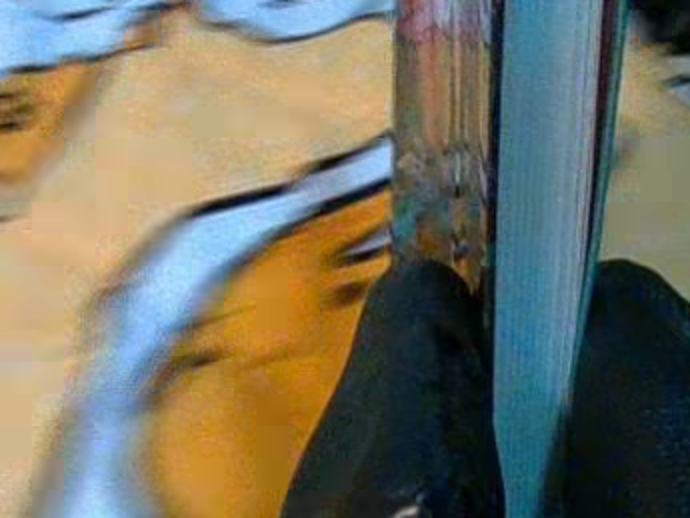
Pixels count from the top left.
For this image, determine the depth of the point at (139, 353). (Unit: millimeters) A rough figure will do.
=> 263
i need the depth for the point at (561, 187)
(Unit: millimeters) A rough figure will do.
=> 68
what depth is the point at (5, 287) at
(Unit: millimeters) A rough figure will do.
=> 312
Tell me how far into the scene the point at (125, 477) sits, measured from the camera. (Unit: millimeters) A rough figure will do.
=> 236
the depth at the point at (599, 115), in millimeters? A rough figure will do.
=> 67
